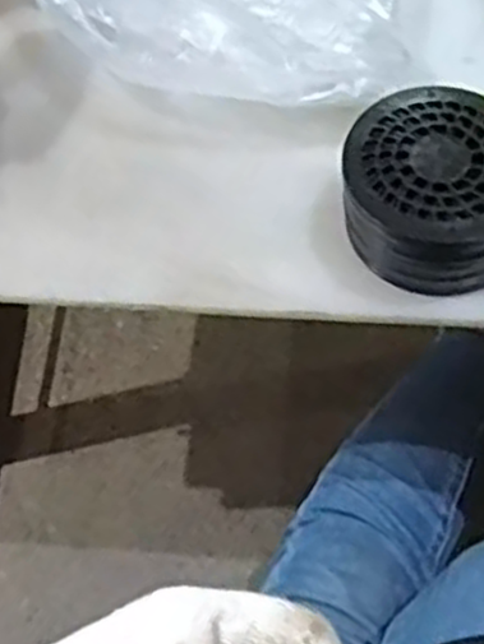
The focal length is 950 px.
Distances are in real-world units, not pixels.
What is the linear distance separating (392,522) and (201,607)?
1.371 feet

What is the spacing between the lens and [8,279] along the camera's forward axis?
0.528m

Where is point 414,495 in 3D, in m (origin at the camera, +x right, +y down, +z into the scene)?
(0.120, 0.120, 0.682)

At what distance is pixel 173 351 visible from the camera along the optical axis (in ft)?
3.053

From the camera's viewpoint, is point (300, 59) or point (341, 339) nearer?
point (300, 59)

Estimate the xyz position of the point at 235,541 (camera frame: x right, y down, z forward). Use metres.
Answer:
(-0.005, 0.187, 0.846)

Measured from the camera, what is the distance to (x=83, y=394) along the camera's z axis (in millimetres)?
913

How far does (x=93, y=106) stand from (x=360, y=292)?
20.3 centimetres

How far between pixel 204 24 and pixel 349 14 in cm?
10.0

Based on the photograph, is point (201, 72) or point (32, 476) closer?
point (201, 72)

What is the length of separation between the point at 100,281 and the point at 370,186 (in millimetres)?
159

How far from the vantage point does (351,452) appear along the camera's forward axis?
2.332ft

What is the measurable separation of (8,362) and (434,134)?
56.3 centimetres

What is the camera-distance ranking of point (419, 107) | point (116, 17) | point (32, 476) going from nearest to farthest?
point (419, 107) → point (116, 17) → point (32, 476)

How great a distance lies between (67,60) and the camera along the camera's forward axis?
589mm

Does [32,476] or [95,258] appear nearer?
[95,258]

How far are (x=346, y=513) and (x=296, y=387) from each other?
0.254 m

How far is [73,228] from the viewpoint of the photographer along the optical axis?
54.1 centimetres

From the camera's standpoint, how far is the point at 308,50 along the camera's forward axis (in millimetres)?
512

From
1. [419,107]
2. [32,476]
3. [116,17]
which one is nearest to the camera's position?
[419,107]

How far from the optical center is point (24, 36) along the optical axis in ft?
1.987

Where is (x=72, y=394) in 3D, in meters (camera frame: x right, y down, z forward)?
(-0.160, 0.067, 0.913)

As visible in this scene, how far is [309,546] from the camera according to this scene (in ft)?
2.111
